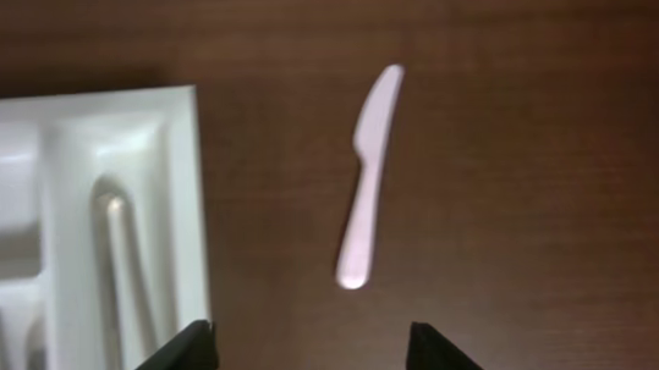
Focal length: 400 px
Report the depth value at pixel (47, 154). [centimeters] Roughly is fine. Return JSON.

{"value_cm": 24}

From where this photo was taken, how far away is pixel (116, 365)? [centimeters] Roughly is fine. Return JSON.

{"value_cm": 26}

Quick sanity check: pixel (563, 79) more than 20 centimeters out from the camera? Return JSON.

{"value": true}

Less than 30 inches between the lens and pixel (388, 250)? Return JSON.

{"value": true}

